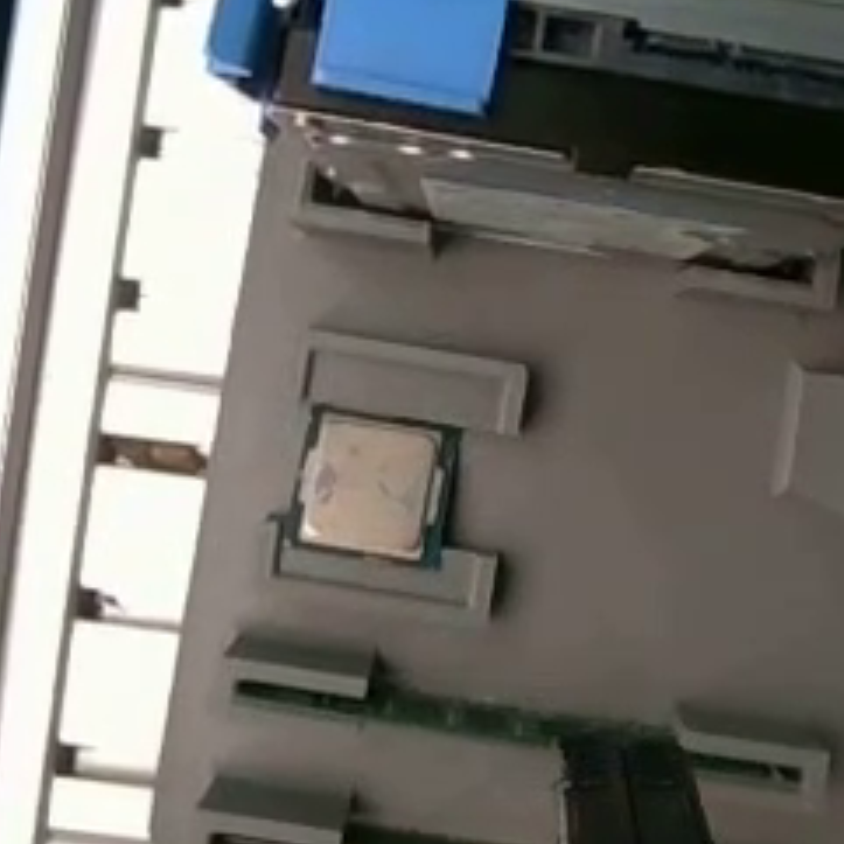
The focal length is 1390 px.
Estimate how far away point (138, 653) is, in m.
0.353
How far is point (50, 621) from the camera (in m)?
0.353
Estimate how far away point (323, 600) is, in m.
0.338
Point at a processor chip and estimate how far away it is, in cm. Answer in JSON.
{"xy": [372, 474], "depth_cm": 34.0}
